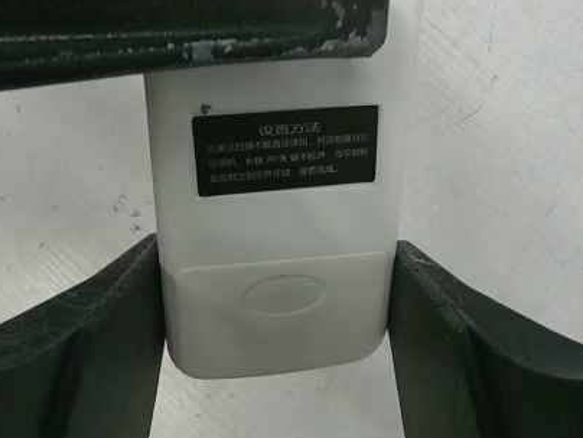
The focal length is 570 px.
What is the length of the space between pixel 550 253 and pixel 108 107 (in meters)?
0.256

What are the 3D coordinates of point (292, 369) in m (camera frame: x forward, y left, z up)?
(0.136, 0.000, -0.035)

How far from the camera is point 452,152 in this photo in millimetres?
315

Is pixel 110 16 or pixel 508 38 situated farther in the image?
pixel 508 38

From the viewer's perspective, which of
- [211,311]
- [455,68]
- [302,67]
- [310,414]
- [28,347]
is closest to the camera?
[28,347]

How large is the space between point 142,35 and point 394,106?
0.168ft

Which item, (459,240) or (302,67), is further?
(459,240)

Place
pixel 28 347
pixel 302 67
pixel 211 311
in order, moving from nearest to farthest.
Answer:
pixel 28 347 → pixel 302 67 → pixel 211 311

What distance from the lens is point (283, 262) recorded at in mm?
122

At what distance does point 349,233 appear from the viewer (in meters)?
0.121

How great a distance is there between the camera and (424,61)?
32.0 cm

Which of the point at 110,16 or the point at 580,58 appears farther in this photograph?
the point at 580,58

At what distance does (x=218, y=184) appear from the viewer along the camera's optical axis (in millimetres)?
112

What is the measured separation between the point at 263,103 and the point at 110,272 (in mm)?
47

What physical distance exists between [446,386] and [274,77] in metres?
0.061

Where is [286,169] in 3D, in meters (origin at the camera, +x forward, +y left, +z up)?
(0.112, 0.001, 0.010)

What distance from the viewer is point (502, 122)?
31.7 centimetres

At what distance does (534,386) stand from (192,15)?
66mm

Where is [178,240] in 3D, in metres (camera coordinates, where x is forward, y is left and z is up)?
(0.117, 0.023, -0.004)

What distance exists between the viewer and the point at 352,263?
0.408 ft

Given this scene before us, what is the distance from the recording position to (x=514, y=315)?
0.095m

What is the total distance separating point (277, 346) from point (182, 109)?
0.059 meters

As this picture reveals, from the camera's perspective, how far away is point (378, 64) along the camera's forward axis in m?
0.106
